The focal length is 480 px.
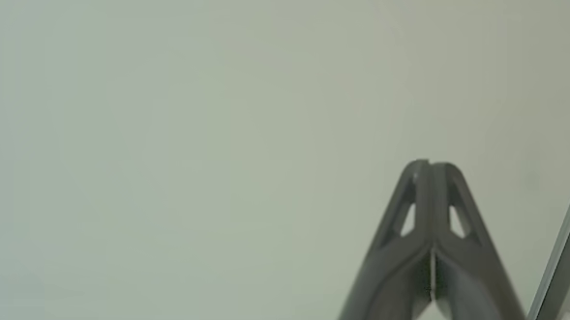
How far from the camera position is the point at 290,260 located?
84.2 centimetres

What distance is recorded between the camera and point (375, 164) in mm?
726

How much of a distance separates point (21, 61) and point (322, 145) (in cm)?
39.7

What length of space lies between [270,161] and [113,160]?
0.219 metres

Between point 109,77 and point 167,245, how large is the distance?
29.1 centimetres

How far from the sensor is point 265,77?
2.203 ft

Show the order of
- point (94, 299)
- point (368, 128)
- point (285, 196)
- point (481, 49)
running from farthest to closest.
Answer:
point (94, 299), point (285, 196), point (368, 128), point (481, 49)

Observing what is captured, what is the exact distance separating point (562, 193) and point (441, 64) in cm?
32.5

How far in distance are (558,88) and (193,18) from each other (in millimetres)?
513

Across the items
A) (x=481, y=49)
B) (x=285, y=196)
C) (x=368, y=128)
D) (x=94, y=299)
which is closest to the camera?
(x=481, y=49)

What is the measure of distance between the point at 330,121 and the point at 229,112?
0.457ft

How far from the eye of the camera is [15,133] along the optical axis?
75.6 centimetres

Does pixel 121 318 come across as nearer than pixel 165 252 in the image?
No

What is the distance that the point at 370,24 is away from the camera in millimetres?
613

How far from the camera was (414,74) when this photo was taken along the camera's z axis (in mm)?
641

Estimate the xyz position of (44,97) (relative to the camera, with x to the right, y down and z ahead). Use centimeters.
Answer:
(-30.9, -8.5, 72.1)

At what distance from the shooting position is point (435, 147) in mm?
698

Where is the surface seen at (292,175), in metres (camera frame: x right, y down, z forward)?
(0.014, 0.024, 0.751)

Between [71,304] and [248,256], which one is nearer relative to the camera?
[248,256]

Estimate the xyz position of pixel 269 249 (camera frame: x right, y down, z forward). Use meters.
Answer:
(-0.022, 0.150, 0.834)

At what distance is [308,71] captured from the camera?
0.659 meters

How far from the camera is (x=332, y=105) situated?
68.3 centimetres

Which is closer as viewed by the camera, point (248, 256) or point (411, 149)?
point (411, 149)
